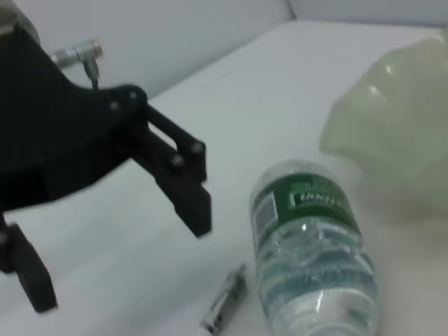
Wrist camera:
| pixel [382, 263] depth estimate | 16.8 inches |
| pixel [415, 318] depth estimate | 14.9 inches |
| farther from lens, pixel [113, 160] or pixel [38, 2] | pixel [38, 2] |
| est. distance pixel [113, 160] to pixel [6, 103] | 2.1 inches |
| pixel [124, 239] depth value | 23.0 inches |
| pixel [233, 78] camera range | 32.6 inches |
| sensor-to-pixel [6, 103] distance | 12.4 inches |
